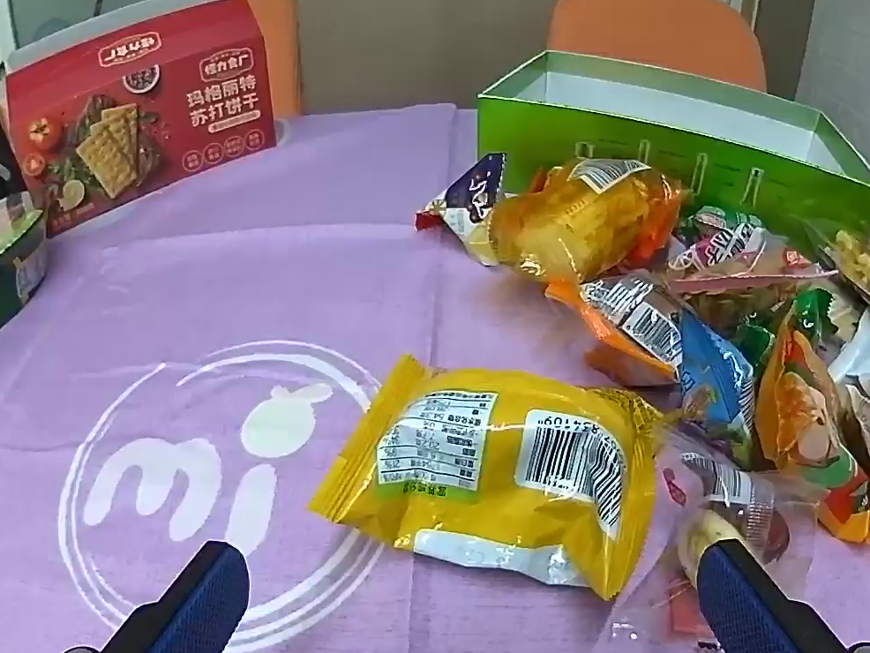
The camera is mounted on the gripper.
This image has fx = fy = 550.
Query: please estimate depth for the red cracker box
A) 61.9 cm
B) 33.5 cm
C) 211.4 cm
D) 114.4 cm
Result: B) 33.5 cm
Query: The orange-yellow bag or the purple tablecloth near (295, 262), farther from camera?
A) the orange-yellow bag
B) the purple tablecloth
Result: B) the purple tablecloth
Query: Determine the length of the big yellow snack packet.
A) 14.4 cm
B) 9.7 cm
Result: B) 9.7 cm
